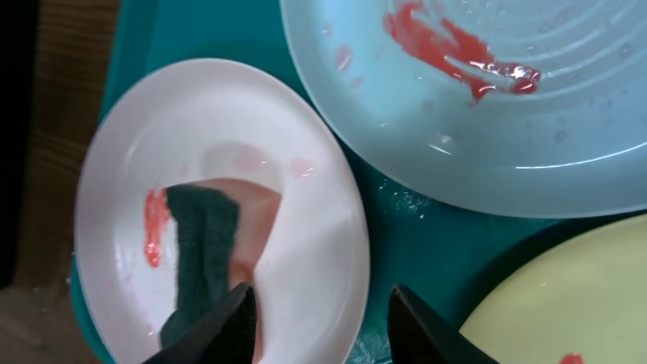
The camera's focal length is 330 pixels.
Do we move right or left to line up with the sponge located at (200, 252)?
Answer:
Left.
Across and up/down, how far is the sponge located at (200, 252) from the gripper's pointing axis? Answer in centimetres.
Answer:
Left 5.5 cm, down 2.2 cm.
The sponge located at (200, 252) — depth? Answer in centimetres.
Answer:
15.1 cm.
